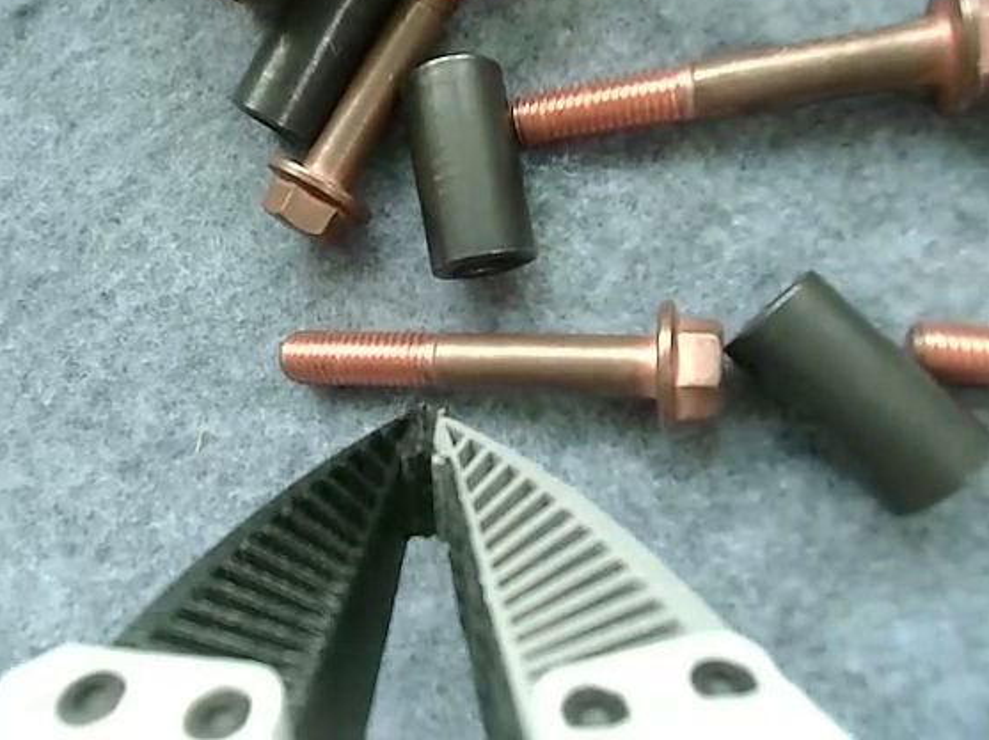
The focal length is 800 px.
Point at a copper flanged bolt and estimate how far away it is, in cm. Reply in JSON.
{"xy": [489, 357], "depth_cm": 13.4}
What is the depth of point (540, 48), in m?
0.145
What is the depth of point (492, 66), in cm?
13.5
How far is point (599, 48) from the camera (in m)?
0.143
